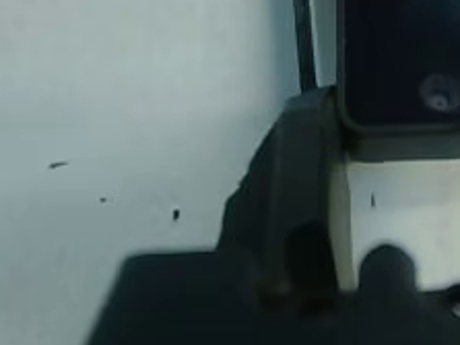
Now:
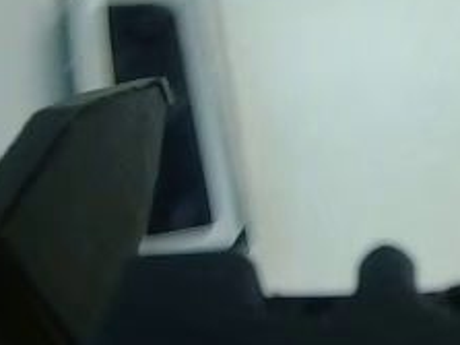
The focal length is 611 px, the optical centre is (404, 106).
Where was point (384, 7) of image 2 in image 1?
out of view
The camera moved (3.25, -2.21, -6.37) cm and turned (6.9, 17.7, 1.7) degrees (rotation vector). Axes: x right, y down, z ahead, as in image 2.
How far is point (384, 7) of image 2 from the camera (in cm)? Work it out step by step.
Same point in image 1: out of view, so can't triangulate
Depth by eye ≈ 28.5 cm
